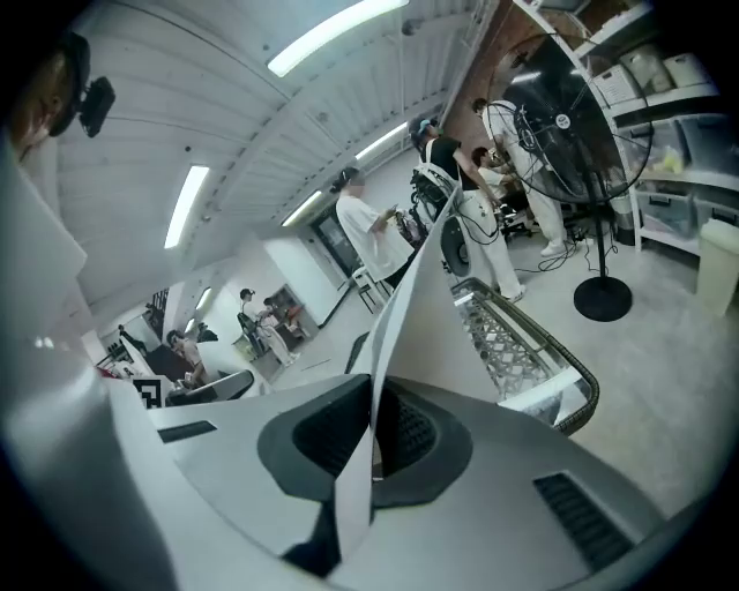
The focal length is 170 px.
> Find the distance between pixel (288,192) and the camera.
330 cm
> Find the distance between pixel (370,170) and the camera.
409 cm
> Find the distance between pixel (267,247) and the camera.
348 cm
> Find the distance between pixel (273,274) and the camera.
360 cm
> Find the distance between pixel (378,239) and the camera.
121 cm
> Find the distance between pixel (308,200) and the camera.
333 cm
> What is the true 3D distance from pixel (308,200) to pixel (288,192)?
55 cm
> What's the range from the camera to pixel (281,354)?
304 cm
